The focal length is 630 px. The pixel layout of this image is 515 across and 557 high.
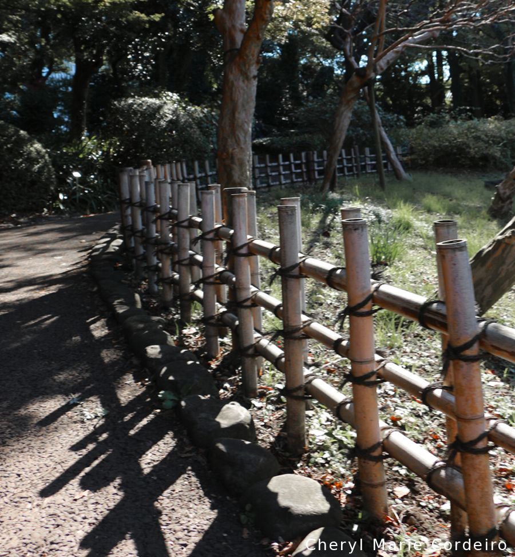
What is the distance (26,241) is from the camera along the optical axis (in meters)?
9.99

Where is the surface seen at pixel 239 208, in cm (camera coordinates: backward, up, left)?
(-400, 45, 12)

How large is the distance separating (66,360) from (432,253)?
4.98 m

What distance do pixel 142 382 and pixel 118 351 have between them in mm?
674

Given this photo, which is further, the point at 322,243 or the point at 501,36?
the point at 501,36

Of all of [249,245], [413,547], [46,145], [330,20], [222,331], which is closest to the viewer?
[413,547]

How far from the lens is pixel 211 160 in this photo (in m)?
14.8

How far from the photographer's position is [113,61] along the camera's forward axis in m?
20.3

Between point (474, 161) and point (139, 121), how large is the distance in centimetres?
1051

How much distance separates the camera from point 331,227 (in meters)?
8.99

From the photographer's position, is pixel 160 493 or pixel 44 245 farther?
pixel 44 245

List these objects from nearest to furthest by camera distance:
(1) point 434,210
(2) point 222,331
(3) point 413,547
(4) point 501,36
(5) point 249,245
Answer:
(3) point 413,547, (5) point 249,245, (2) point 222,331, (1) point 434,210, (4) point 501,36

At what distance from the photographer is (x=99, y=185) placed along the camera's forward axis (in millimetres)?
14203

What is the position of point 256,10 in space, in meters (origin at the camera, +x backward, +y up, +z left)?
(-5.97, 2.55, 0.01)

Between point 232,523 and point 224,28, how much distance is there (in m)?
5.23

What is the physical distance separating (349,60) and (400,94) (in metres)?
17.5

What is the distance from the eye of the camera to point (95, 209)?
1373 cm

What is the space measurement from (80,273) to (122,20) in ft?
31.7

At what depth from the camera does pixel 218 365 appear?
4.95m

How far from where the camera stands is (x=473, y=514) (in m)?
2.35

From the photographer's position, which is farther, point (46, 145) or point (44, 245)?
point (46, 145)

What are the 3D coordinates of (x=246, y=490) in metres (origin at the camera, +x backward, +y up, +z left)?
(-3.01, -1.02, 0.05)

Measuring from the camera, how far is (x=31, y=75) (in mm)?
20750
